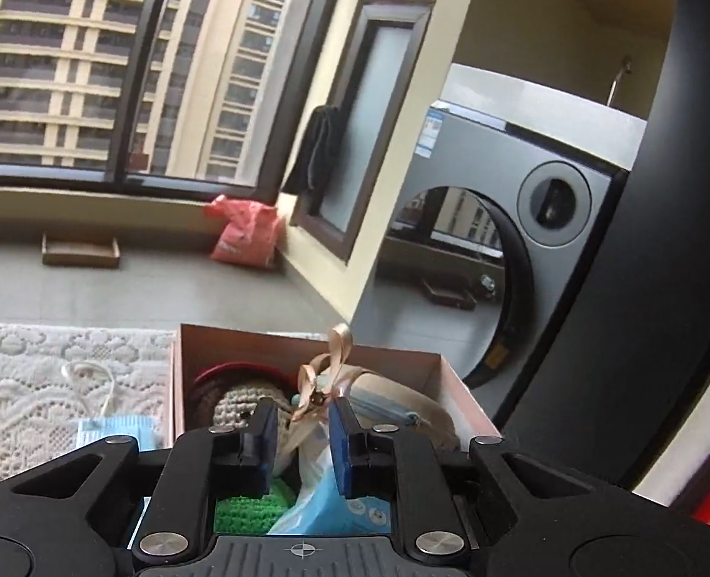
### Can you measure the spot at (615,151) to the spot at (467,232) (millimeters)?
392 mm.

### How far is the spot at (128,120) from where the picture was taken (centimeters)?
153.5 cm.

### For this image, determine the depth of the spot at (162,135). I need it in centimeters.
167.0 cm.

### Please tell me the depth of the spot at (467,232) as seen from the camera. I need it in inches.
41.4 in.

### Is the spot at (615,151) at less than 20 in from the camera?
No.

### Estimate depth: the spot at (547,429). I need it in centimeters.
95.9 cm.

